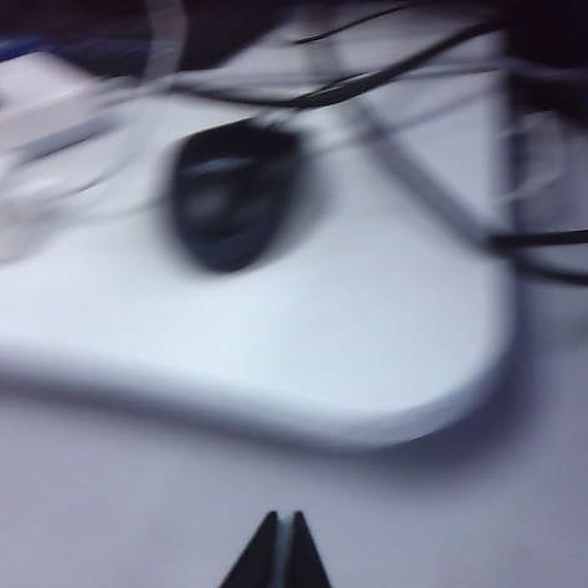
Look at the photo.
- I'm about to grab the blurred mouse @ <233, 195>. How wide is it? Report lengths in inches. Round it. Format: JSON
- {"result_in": 2}
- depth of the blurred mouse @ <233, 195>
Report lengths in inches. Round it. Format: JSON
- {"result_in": 9}
